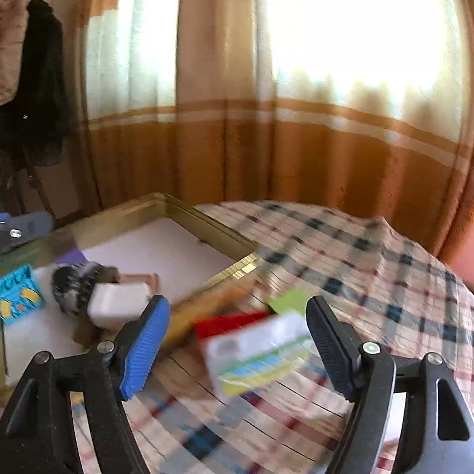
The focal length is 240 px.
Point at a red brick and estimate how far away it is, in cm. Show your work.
Pixel: (230, 322)
Endpoints: (195, 332), (267, 312)
Size in pixels = sqrt((267 - 195)^2 + (332 - 312)^2) = 75 px
Actual size ≈ 6.4 cm
Distance = focal length * actual size / size in pixels = 240 * 6.4 / 75 = 20.5 cm
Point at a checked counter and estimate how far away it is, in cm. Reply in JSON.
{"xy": [370, 256], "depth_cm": 29.6}
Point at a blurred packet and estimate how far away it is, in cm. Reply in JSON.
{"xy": [257, 352], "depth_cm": 13.9}
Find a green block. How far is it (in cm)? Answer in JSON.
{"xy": [290, 299], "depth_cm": 20.5}
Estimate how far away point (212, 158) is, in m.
0.745
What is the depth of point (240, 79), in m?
0.616
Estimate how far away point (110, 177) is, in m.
1.211
